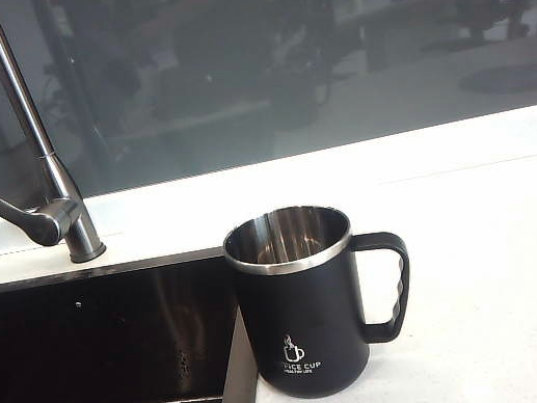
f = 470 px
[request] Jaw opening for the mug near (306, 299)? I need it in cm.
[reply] I'd estimate 10.8 centimetres.
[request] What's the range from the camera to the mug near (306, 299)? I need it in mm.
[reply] Depth: 279 millimetres.
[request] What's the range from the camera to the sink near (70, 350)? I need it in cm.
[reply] Close to 60.3 centimetres.
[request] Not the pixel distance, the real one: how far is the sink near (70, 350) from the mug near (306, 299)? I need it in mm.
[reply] I'd say 422 millimetres.
